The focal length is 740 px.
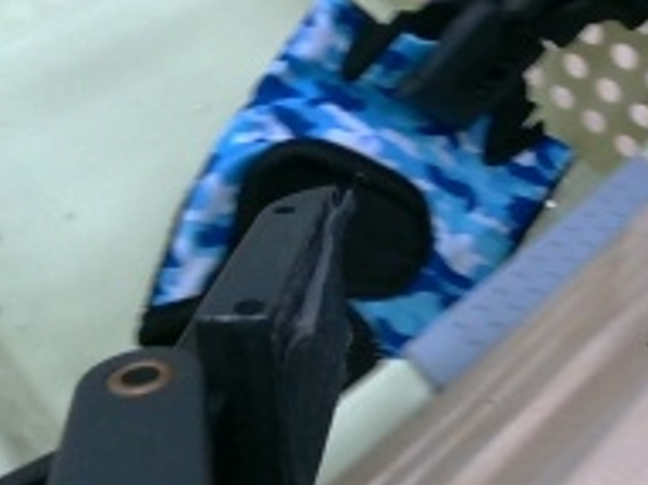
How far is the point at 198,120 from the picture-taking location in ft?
0.923

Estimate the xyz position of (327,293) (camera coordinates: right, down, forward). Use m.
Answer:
(0.001, 0.006, 0.091)

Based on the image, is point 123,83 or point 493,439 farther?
point 123,83

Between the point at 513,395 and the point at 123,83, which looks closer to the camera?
the point at 513,395

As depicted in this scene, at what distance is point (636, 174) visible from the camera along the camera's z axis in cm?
16.5

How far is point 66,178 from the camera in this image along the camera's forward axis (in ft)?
0.867

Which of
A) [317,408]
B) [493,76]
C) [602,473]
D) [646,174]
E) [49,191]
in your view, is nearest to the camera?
[317,408]

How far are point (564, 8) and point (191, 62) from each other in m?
0.168

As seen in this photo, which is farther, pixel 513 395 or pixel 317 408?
pixel 513 395

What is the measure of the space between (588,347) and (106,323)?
0.149m

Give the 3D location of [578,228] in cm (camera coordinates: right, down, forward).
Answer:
(5.6, -0.3, 15.7)

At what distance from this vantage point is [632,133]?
0.773 ft

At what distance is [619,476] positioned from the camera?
0.688ft

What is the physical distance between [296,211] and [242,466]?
32 mm

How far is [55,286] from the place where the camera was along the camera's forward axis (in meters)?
0.241

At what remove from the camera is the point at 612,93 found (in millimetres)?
235

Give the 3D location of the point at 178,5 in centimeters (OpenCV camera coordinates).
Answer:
(-6.0, -10.0, 31.6)

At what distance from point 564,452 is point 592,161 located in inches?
4.13

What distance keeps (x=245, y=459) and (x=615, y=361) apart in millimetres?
184

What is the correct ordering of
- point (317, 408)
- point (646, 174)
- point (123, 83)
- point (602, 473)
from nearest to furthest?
point (317, 408) → point (646, 174) → point (602, 473) → point (123, 83)

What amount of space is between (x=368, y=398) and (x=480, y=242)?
0.078 metres

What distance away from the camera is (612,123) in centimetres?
24.1

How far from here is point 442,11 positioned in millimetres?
193
